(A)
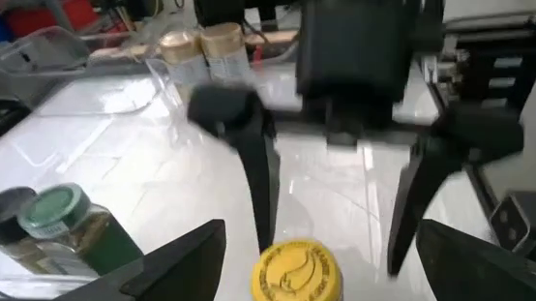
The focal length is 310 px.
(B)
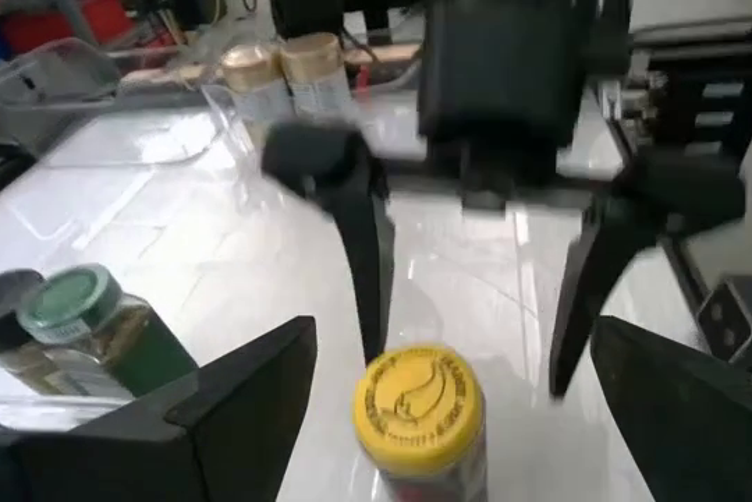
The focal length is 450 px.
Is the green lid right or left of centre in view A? left
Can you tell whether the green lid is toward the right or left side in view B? left
